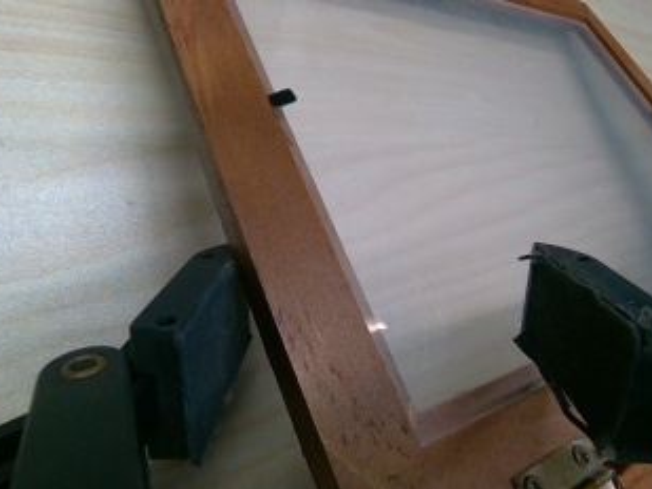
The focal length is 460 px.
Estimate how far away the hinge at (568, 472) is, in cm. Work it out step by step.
Real size ≈ 1.5 cm
Endpoints: (522, 472), (612, 472)
Size in pixels = 612 - 522 = 90 px
Depth = focal length × real size / size in pixels = 460 × 1.5 / 90 = 7.7 cm
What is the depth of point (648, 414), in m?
0.067
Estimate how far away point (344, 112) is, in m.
0.160
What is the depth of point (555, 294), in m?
0.085
